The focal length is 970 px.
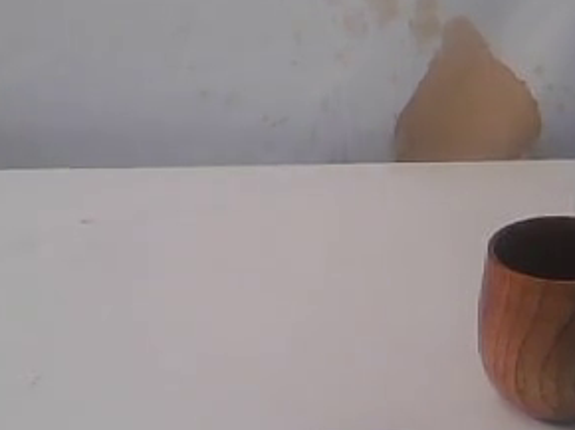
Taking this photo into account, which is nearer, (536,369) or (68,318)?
(536,369)

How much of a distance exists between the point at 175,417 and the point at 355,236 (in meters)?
0.19

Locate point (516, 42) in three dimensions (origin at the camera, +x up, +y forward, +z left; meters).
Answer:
(0.119, 0.667, -0.158)

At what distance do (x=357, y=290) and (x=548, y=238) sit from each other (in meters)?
0.14

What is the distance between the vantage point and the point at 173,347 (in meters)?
0.51

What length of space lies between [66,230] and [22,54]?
0.516 feet

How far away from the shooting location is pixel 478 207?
630 millimetres

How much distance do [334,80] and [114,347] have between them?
279mm

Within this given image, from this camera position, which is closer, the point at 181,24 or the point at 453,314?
the point at 453,314

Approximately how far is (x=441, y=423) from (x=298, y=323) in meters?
0.11

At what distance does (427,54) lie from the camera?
2.231ft

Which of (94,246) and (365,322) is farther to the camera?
(94,246)

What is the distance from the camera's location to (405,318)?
51.5 cm

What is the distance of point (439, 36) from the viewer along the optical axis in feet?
2.20

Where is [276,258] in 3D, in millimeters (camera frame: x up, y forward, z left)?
(-26, 585, 6)

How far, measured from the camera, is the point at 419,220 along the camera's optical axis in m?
0.62

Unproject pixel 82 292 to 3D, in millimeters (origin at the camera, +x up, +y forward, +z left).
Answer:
(-44, 567, 117)

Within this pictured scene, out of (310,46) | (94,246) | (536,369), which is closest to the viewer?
(536,369)

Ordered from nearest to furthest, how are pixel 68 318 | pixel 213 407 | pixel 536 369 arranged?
pixel 536 369 → pixel 213 407 → pixel 68 318

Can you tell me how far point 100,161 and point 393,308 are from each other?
0.33 meters

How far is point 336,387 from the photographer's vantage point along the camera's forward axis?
466 millimetres

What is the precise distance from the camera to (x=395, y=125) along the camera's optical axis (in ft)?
2.35

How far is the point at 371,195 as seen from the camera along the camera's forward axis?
66.0 centimetres
